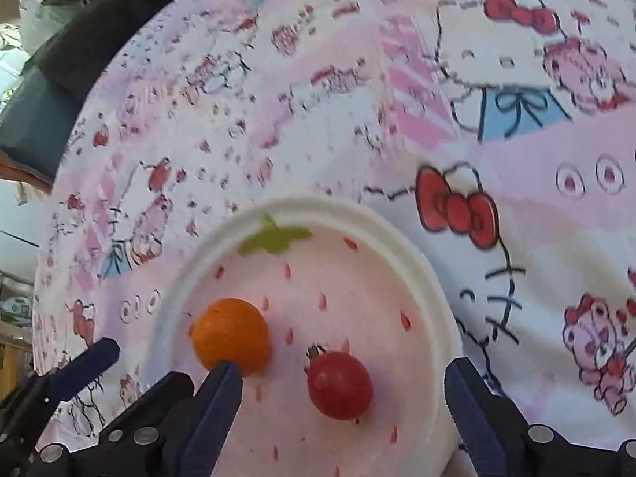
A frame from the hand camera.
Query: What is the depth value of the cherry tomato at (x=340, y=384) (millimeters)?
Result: 151 mm
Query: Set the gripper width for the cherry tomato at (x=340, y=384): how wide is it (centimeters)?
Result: 2.9 cm
